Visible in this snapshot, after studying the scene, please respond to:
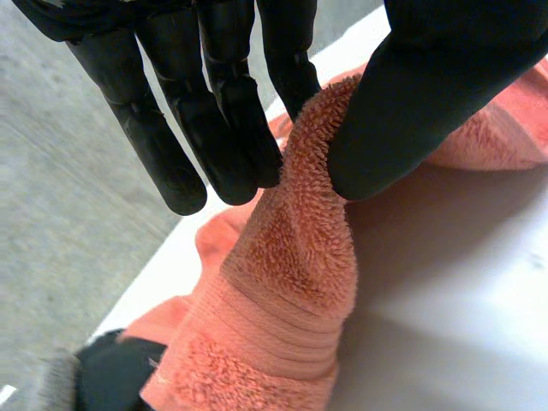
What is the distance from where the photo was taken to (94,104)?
663mm

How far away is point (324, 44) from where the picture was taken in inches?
41.33

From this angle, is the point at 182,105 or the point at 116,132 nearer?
the point at 182,105

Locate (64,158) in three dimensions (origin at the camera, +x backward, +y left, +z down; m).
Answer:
(-0.626, 0.394, -0.093)

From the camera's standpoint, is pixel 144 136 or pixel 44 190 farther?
pixel 44 190

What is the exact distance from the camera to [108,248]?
65.5 cm

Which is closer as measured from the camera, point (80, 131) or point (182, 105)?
point (182, 105)

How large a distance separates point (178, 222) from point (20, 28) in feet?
1.490

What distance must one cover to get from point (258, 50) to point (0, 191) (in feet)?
2.187

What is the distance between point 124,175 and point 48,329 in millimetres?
312

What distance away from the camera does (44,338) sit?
1.920 ft

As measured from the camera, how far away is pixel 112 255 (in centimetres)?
66.0

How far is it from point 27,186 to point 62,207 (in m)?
0.065

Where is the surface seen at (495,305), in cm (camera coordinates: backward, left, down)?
(-18.5, -12.2, 5.4)

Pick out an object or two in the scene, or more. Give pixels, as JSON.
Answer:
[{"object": "towel", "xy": [295, 241]}]

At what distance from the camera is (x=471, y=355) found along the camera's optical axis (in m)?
0.175

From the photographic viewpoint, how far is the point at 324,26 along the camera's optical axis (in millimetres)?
1056

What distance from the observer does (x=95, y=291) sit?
0.637 meters
